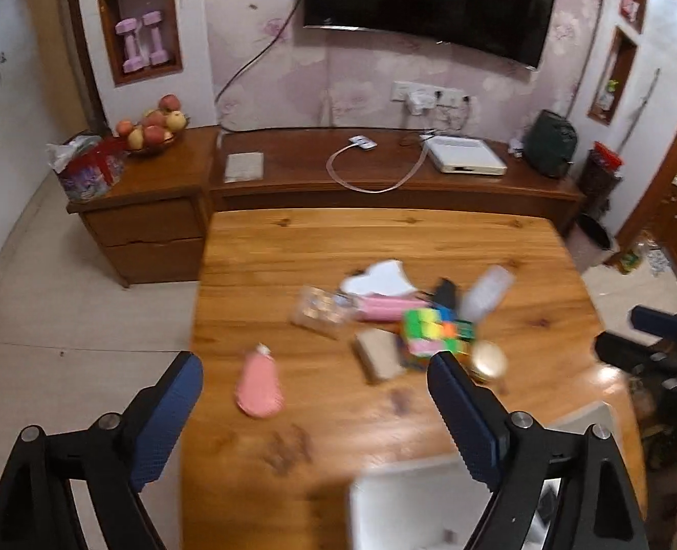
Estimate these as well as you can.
How far does the point at pixel (259, 385) lie from the point of view of this shot? A rough figure will do.
From the viewpoint of this photo, the point at pixel (259, 385) is 0.30 m away.

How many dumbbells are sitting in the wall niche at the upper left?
There are two dumbbells in the niche.

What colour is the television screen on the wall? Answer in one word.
Black

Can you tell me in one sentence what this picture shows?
Black robot grippers reach over a wooden table with a small group of household items on it, in a room with a TV on the wall and a low wooden cabinet behind.

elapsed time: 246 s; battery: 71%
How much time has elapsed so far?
So far, 246 seconds have elapsed.

